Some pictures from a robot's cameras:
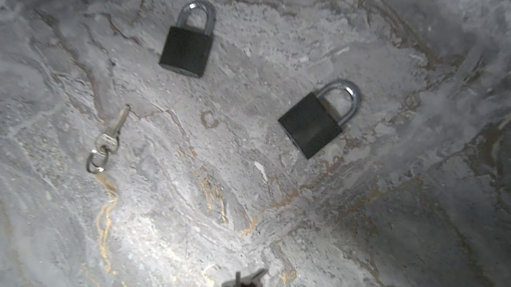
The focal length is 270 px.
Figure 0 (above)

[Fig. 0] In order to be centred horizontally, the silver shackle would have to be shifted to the left.
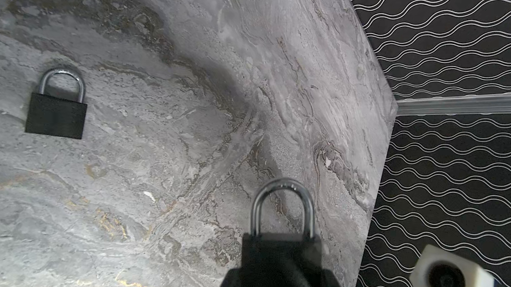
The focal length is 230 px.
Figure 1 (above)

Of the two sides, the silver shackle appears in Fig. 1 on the left.
